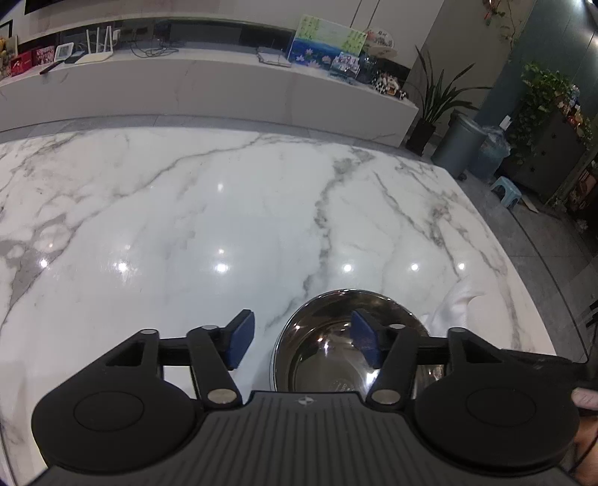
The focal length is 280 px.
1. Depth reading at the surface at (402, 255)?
about 35.0 centimeters
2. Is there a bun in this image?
no
